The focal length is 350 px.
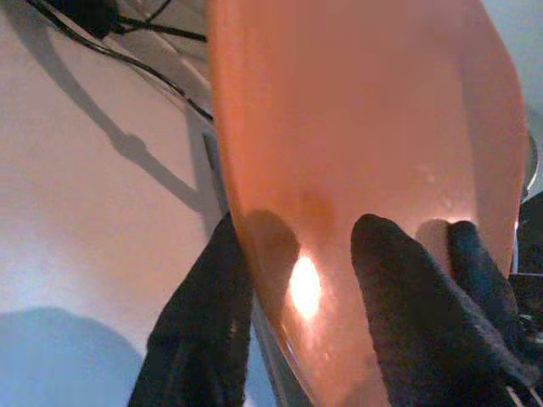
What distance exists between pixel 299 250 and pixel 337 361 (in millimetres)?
36

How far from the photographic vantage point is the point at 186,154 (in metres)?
0.343

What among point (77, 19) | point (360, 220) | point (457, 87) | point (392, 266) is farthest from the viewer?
point (77, 19)

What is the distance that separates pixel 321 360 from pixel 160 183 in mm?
209

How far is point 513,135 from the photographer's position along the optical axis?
0.210 metres

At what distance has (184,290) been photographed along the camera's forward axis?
0.223 feet

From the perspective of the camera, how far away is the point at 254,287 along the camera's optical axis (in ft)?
0.257

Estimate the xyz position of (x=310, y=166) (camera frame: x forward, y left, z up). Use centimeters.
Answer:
(11.6, -1.2, 1.4)

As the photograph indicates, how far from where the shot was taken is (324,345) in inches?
4.10

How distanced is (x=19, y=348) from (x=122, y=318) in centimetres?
4.7

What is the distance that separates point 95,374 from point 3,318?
41 mm

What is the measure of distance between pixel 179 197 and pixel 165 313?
0.225 meters

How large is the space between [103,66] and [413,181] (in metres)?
0.291

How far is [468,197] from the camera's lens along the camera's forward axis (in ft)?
0.634

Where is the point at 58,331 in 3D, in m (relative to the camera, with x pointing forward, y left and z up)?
(0.140, 0.088, -0.050)

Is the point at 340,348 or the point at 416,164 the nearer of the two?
the point at 340,348

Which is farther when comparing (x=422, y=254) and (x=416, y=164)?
(x=416, y=164)

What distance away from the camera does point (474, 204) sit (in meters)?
0.196

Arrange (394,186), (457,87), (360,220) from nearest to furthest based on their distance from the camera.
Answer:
(360,220) < (394,186) < (457,87)

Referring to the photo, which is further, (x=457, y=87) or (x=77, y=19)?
(x=77, y=19)

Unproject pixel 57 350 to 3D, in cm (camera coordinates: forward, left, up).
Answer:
(13.5, 8.5, -5.6)

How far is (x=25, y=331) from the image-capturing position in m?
0.130

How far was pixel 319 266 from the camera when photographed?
0.362 feet
